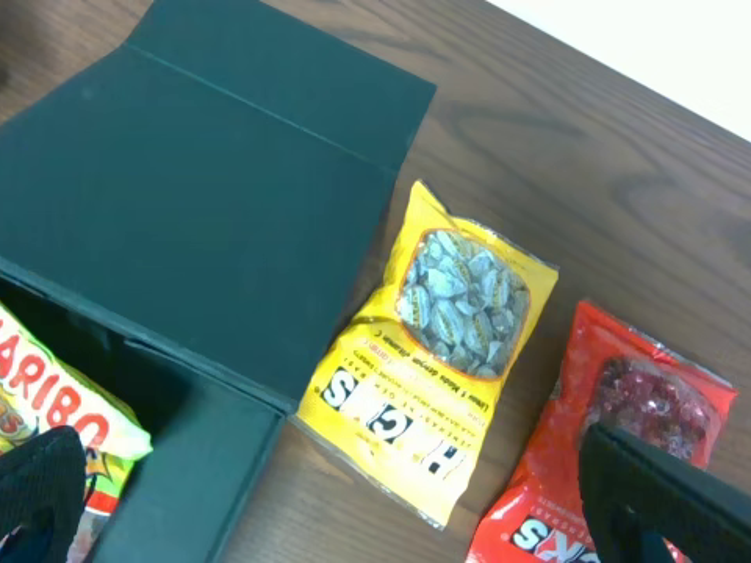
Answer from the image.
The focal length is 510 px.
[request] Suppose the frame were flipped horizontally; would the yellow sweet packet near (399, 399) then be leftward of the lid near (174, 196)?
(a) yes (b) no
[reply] (a) yes
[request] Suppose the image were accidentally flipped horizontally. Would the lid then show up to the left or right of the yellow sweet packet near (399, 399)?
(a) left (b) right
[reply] (b) right
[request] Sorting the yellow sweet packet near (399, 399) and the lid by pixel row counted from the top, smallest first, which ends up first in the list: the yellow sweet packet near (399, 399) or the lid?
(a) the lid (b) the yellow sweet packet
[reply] (a) the lid
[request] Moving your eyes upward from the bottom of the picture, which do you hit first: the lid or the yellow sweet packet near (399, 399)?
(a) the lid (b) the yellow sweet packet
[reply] (b) the yellow sweet packet
